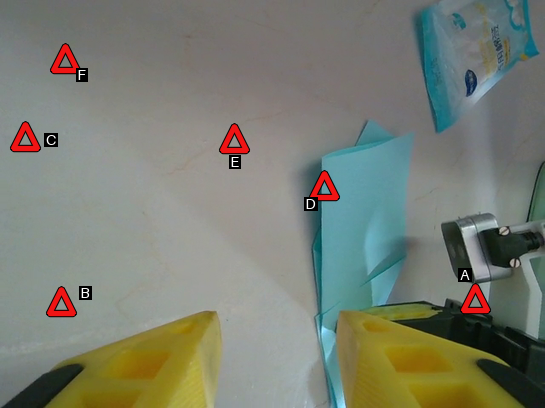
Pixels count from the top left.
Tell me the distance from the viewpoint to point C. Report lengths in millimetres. 116 mm
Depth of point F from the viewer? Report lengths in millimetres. 119 mm
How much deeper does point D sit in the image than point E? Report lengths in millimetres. 39 mm
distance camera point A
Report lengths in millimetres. 370 mm
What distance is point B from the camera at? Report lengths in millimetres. 128 mm
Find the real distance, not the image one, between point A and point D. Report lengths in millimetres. 282 mm
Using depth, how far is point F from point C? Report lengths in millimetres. 31 mm
